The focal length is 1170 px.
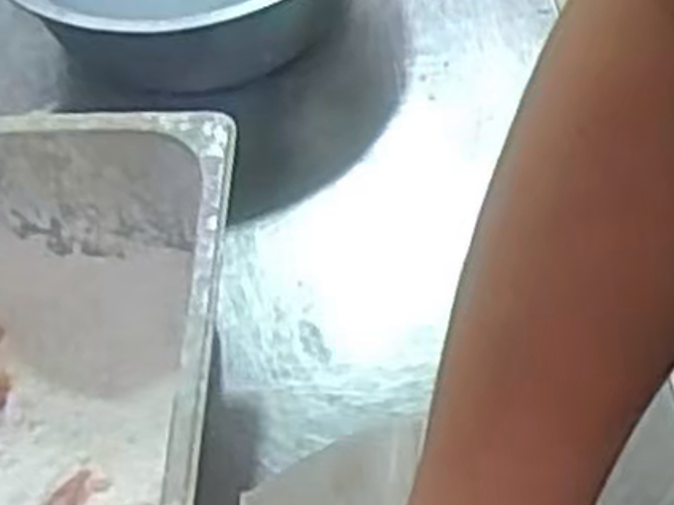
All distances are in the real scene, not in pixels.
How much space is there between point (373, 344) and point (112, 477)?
18.4 centimetres

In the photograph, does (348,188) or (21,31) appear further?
(21,31)

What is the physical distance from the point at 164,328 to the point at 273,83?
0.216 metres

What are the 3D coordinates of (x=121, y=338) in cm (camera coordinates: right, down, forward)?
(-13.9, 5.5, 76.4)

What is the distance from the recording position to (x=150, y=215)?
2.460 ft

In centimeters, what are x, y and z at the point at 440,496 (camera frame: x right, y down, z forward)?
(3.5, 8.1, 39.7)

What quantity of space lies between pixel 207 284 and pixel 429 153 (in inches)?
11.00

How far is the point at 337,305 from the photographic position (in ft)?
2.592

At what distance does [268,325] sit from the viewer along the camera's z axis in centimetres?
78.6

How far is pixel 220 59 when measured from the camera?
2.869 feet

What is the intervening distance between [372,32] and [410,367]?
27.8 centimetres

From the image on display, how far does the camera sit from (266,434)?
74.0cm

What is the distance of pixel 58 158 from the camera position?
2.330 feet

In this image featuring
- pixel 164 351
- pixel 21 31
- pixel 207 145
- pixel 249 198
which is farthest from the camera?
pixel 21 31

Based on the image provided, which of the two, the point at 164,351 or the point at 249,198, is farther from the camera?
the point at 249,198

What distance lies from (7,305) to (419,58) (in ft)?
1.192

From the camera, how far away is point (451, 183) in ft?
2.731

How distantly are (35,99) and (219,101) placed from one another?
0.488ft

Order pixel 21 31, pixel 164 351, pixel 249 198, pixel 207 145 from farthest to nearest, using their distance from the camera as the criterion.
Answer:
pixel 21 31
pixel 249 198
pixel 164 351
pixel 207 145

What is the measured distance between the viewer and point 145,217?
0.752m

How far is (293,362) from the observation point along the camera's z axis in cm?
77.0

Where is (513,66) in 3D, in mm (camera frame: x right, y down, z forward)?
(136, -143, 889)
